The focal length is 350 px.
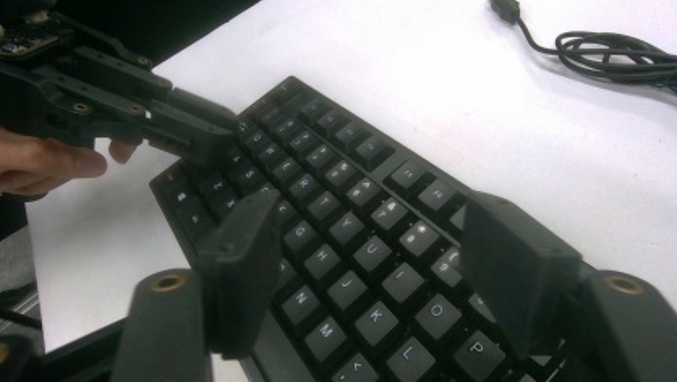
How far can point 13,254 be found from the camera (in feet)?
4.043

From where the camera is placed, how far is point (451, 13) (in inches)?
11.43

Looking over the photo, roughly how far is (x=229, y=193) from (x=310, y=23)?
21.9 centimetres

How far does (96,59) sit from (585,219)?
26.4 centimetres

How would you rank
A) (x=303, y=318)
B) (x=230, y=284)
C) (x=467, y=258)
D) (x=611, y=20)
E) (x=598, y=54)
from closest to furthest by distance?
(x=230, y=284)
(x=467, y=258)
(x=303, y=318)
(x=598, y=54)
(x=611, y=20)

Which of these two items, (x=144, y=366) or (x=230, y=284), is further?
(x=230, y=284)

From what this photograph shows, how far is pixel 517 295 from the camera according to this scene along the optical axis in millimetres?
76

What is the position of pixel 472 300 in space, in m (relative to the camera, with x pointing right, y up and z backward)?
(0.051, -0.041, -0.133)

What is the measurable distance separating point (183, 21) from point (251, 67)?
0.583ft

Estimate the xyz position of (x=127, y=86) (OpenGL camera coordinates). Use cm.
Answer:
(-12.1, 6.0, -20.1)

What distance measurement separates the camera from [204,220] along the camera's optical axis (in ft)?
0.653

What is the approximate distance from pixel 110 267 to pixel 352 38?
0.837 ft

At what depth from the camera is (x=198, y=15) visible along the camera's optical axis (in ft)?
1.411

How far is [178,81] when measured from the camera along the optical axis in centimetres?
34.2

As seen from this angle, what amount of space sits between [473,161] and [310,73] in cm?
15.9

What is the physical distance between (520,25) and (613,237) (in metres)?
0.165

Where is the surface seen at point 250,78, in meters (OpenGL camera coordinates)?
(-0.078, 0.100, -0.311)

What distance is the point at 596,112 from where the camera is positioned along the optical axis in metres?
0.195

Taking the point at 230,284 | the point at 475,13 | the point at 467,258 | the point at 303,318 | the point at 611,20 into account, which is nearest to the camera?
the point at 230,284

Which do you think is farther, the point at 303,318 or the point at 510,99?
the point at 510,99

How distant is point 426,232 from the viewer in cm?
15.4

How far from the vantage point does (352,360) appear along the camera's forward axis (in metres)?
0.133
